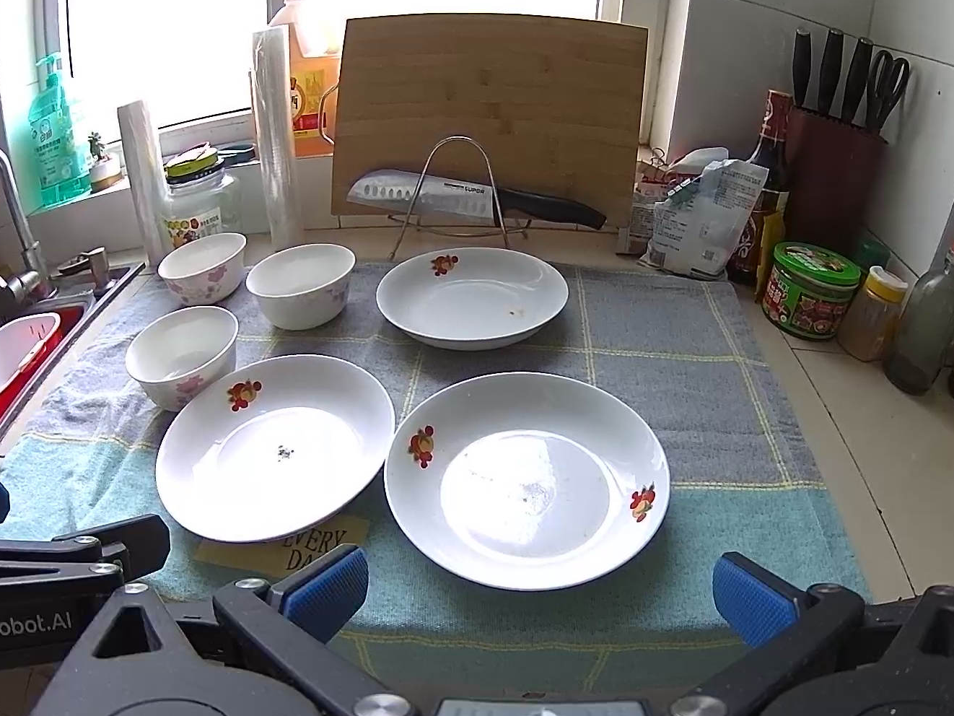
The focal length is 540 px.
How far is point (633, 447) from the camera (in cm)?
37.4
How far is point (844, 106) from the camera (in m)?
0.48
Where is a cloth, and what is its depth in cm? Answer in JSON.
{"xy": [670, 346], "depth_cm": 51.0}
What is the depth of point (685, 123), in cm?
58.1
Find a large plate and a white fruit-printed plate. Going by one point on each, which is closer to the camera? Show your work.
Large plate: at (526, 482), depth ≈ 37.6 cm
White fruit-printed plate: at (470, 297), depth ≈ 54.3 cm
Compare the depths: 37.6 < 54.3
Closer to the camera: large plate
